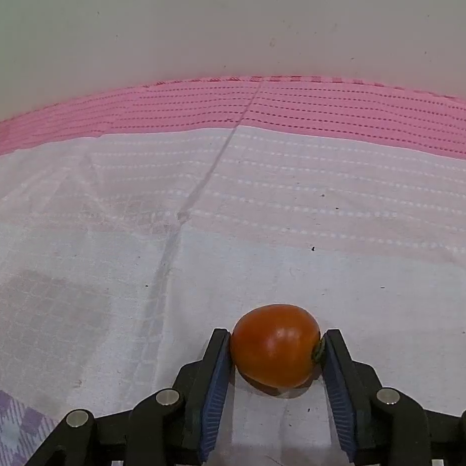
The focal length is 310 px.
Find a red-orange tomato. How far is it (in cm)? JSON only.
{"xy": [275, 340], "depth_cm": 10.4}
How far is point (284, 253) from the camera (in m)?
0.160
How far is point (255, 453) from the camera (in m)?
0.098
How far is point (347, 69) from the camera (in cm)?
32.6
